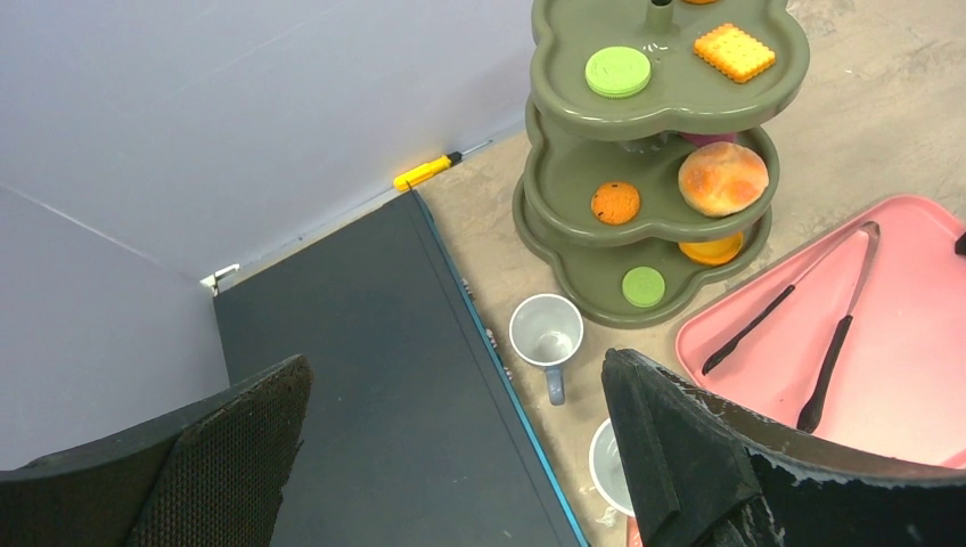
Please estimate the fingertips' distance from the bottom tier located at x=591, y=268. Roughly 42.3 cm.
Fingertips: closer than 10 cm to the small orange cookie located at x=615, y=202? No
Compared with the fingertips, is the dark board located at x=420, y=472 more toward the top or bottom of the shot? The dark board located at x=420, y=472 is nearer the bottom of the shot than the fingertips.
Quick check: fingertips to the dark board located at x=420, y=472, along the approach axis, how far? Estimated 9.9 cm.
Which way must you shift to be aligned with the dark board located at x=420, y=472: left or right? Left, no doubt.
